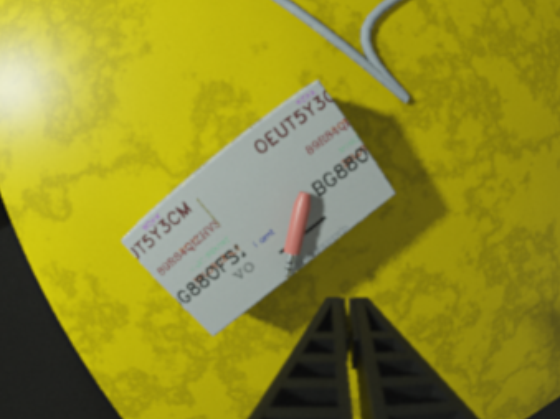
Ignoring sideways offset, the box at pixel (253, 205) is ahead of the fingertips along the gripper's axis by 90 mm.
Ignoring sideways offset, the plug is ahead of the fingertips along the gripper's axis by 83 mm.
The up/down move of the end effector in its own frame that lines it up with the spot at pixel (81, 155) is 27 mm up.
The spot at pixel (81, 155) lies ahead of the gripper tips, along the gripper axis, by 120 mm.
